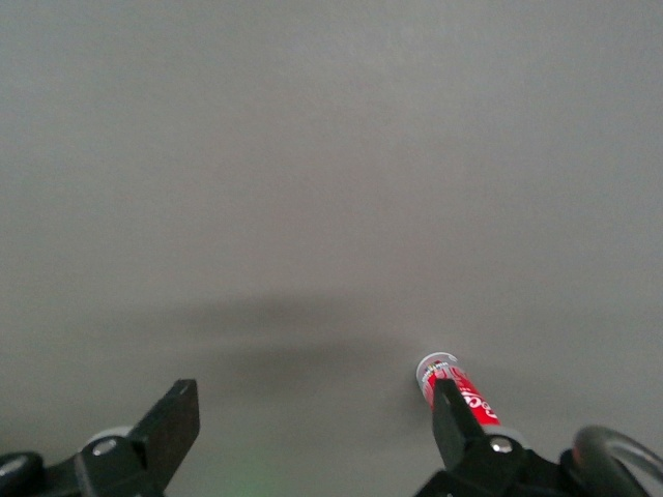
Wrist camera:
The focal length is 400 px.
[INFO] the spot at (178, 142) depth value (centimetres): 39.0
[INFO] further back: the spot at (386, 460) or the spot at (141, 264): spot at (386, 460)
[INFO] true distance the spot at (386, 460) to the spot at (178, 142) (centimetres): 42.7
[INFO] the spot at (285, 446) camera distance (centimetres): 46.5
